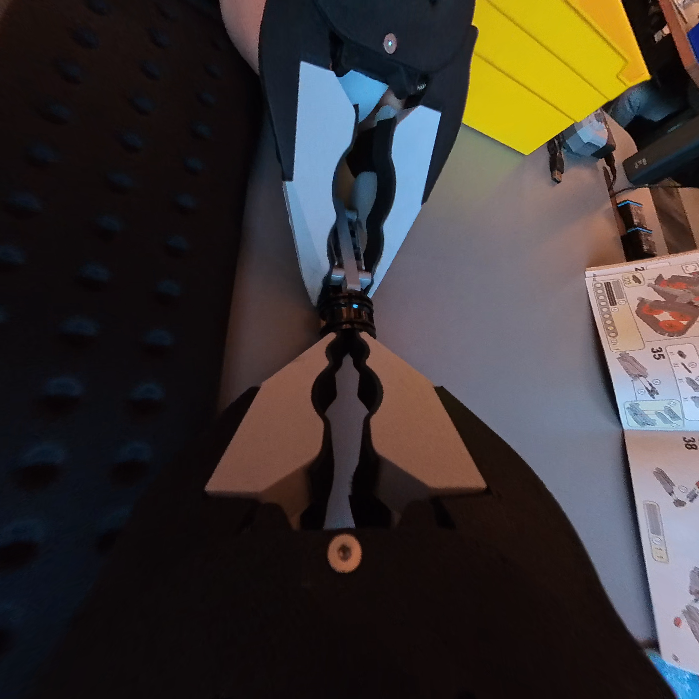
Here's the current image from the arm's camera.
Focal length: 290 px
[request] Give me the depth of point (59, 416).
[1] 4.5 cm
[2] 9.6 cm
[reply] [2] 9.6 cm
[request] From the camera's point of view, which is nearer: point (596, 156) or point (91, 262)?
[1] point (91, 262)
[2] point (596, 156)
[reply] [1] point (91, 262)
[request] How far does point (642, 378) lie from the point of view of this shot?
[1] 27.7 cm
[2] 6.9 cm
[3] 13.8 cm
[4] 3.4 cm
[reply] [1] 27.7 cm
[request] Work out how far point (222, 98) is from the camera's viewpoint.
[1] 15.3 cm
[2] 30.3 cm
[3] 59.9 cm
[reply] [1] 15.3 cm
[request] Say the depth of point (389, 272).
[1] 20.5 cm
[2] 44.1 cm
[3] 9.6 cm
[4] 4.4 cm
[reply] [1] 20.5 cm
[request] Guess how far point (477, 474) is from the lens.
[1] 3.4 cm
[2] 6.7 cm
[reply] [2] 6.7 cm
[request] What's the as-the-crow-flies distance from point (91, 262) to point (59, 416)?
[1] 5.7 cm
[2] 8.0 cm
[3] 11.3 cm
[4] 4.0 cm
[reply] [1] 5.7 cm
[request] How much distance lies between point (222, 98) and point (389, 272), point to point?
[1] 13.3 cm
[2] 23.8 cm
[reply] [1] 13.3 cm
